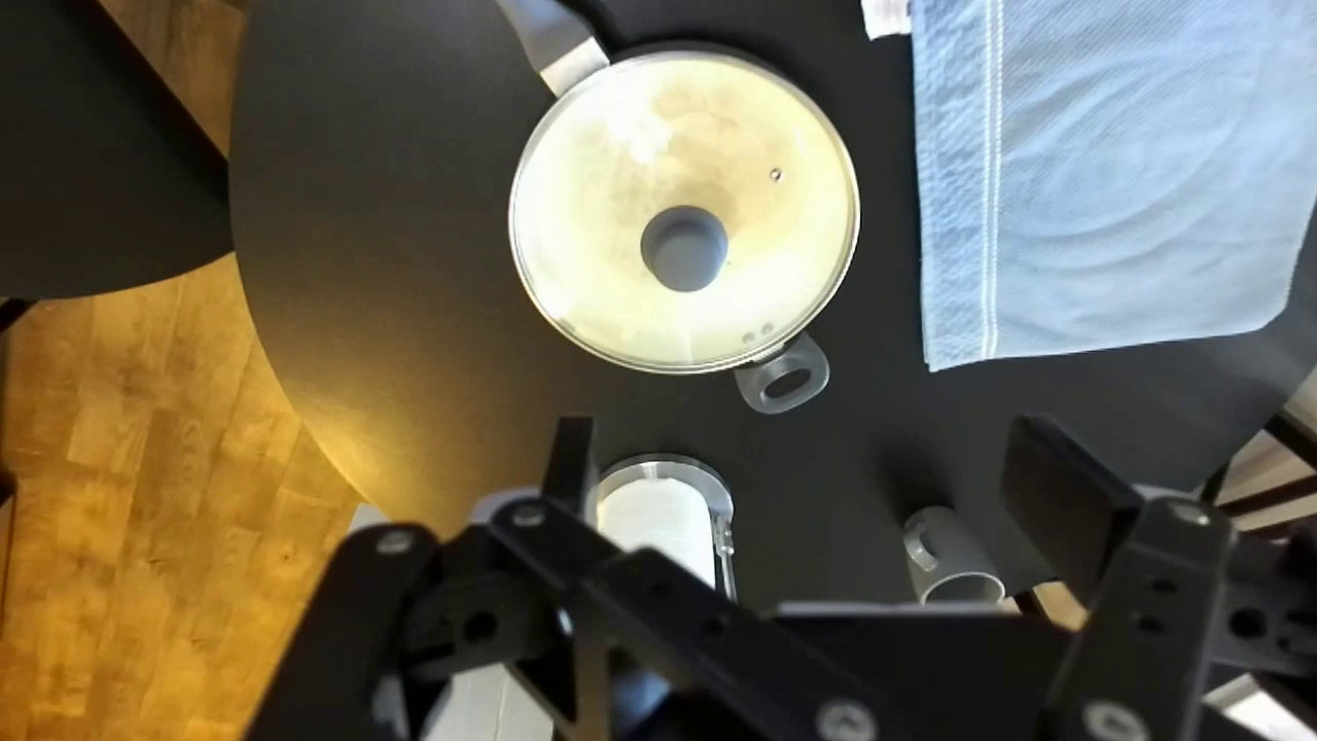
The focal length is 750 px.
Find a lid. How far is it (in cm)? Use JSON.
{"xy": [596, 256], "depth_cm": 65.0}
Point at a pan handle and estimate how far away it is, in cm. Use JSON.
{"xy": [545, 35], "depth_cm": 53.0}
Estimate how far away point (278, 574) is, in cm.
217.5
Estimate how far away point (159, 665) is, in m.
2.406
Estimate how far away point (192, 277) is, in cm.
161.9
